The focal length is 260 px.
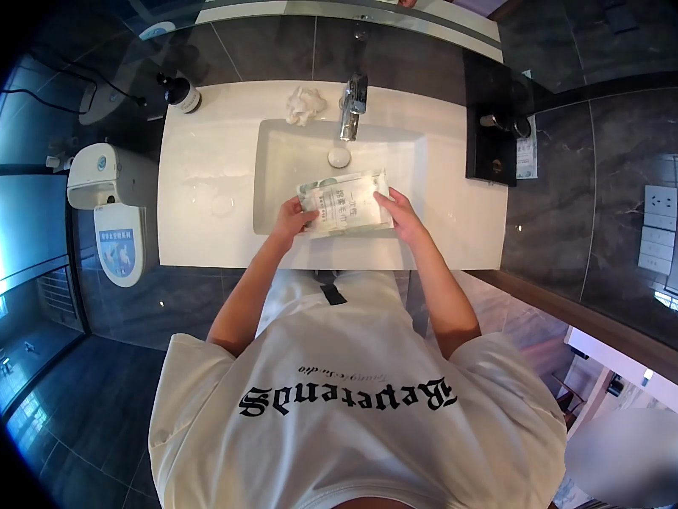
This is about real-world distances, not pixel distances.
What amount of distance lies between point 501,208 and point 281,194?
28.18 inches

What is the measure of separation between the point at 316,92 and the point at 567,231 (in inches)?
30.51

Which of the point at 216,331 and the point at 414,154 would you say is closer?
the point at 216,331

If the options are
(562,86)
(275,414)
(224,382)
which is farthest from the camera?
(562,86)

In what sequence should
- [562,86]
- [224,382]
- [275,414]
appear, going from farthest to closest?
[562,86]
[224,382]
[275,414]

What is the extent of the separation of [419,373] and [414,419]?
78mm

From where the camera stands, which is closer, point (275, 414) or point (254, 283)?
point (275, 414)

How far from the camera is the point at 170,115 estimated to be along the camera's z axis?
1.883 feet

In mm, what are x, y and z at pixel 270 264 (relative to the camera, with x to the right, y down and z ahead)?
(-138, 21, 513)

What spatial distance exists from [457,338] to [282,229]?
404 millimetres

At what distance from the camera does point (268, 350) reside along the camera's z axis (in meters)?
0.35

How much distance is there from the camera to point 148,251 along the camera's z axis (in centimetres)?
110.8

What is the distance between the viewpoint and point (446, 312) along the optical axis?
1.473 feet

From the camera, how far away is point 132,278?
1.04 m

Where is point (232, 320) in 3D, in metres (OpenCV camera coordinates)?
(-0.196, 0.119, 0.437)

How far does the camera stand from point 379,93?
2.107 ft

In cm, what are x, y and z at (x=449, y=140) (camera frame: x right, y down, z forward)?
(32.4, -34.6, 67.5)

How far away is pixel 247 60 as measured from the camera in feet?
1.55

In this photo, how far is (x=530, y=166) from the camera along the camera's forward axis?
1.993 feet

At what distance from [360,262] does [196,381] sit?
0.52m

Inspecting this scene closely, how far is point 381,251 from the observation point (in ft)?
2.33

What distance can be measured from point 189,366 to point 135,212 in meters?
1.09
